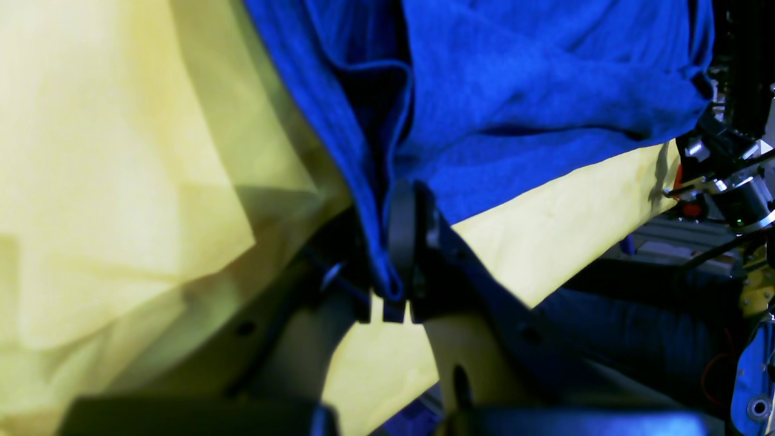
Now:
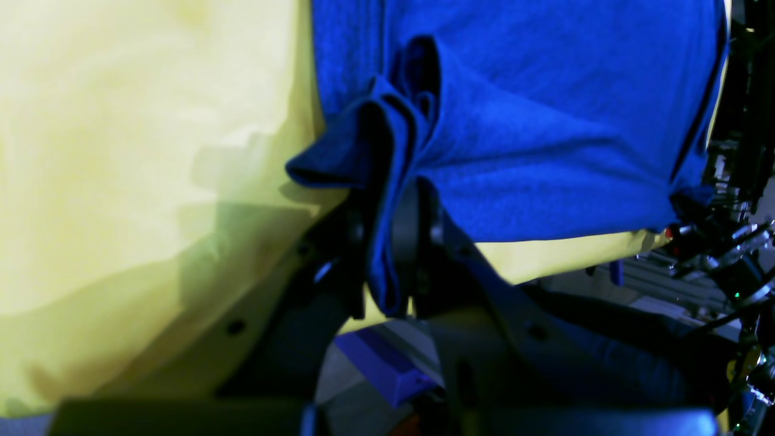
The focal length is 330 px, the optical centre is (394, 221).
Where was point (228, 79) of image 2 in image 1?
[46, 303]
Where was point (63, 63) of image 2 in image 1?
out of view
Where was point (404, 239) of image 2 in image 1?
moved
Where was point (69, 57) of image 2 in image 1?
out of view
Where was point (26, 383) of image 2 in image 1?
out of view
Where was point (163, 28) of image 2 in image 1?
out of view
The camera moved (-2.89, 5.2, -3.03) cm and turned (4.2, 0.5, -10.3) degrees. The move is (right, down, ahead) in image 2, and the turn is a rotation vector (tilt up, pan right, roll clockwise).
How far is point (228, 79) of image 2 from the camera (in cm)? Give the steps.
Match in image 1: (46, 303)
Lens distortion: too large to triangulate
Estimated depth: about 9.9 cm
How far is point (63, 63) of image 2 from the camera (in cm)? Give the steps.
Match in image 1: out of view, so can't triangulate
Estimated depth: about 7.8 cm
